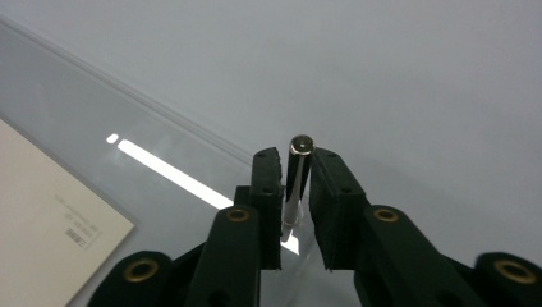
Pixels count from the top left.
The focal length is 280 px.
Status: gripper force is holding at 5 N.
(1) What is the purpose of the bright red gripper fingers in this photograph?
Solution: The gripper fingers are black, not red.
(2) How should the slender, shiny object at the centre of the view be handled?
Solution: Grip it gently and keep it steady.
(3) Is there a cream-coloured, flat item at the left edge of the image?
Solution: Yes, there is.
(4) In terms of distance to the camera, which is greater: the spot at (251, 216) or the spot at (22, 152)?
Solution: the spot at (22, 152)
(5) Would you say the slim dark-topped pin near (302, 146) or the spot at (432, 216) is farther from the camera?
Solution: the spot at (432, 216)
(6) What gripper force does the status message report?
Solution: The reported gripper force is 5 N.
